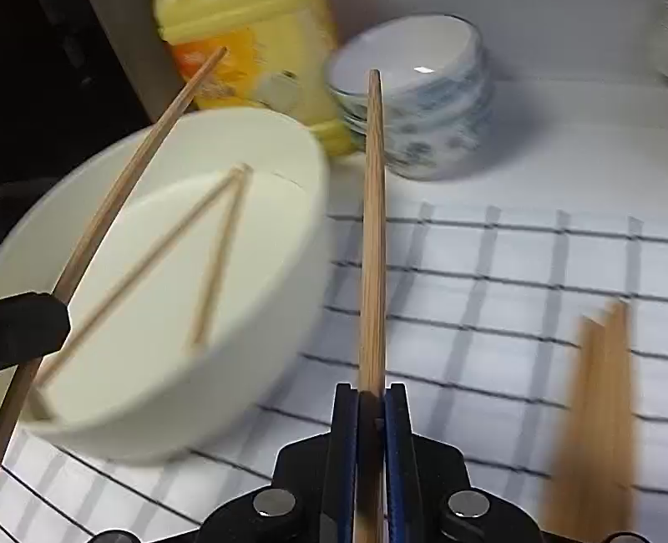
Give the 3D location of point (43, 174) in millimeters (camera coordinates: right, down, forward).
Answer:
(-398, -134, 616)

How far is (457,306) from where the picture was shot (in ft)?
0.990

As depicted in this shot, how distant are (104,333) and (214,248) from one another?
0.101 meters

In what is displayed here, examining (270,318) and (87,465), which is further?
(87,465)

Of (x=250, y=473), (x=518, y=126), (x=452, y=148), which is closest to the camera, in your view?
(x=250, y=473)

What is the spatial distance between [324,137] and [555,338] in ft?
0.834

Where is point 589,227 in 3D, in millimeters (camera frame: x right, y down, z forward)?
(158, -28, 292)

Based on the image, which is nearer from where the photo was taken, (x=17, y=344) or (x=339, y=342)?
(x=17, y=344)

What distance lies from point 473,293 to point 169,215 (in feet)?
0.847

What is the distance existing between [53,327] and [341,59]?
311 mm

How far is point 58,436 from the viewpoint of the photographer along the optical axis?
0.225 meters

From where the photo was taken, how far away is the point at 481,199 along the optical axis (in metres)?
0.363

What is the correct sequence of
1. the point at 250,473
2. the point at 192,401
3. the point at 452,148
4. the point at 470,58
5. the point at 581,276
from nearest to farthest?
the point at 192,401 < the point at 250,473 < the point at 581,276 < the point at 470,58 < the point at 452,148

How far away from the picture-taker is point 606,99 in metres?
0.368

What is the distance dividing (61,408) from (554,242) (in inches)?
13.38

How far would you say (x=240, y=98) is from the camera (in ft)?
1.330

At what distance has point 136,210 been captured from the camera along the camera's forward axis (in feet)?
1.453

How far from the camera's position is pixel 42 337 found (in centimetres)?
13.6

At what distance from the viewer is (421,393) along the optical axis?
10.57 inches

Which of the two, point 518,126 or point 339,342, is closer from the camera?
point 339,342

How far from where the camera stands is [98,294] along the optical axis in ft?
1.232

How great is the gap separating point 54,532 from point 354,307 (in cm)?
24.8

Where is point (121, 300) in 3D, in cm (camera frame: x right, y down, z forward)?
(-15.8, 2.1, 36.0)
